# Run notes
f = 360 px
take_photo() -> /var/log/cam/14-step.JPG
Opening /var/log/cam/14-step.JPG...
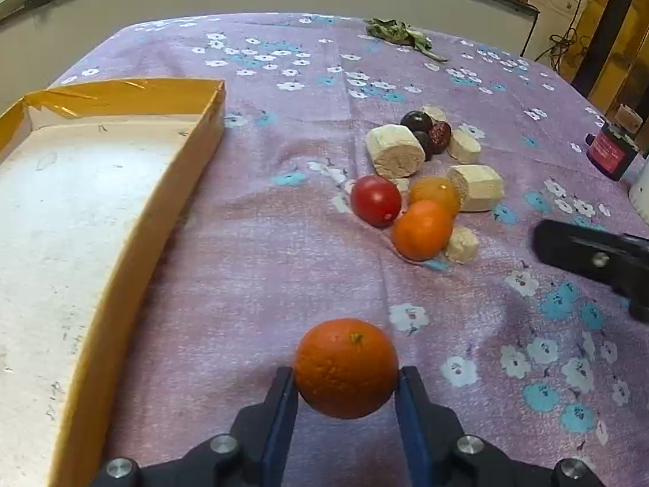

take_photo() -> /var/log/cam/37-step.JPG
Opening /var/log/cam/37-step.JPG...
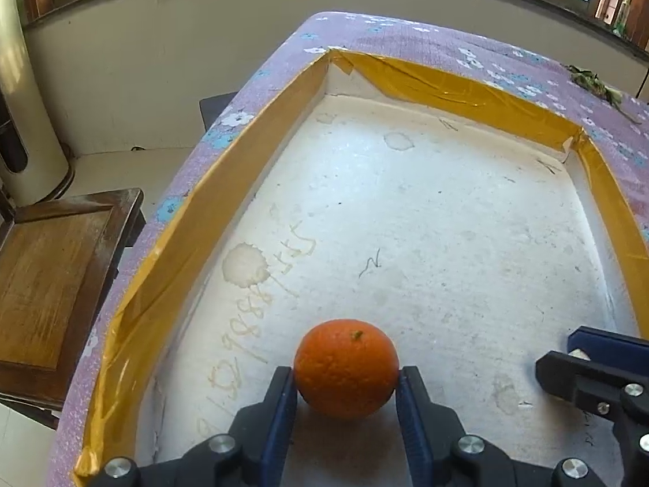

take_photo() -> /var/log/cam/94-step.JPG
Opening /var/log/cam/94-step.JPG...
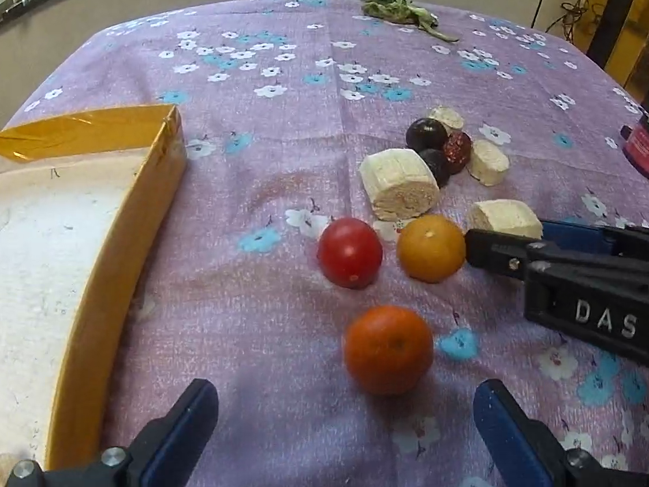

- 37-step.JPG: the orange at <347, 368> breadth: 3.4 cm.
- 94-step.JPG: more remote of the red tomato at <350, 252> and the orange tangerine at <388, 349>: The red tomato.
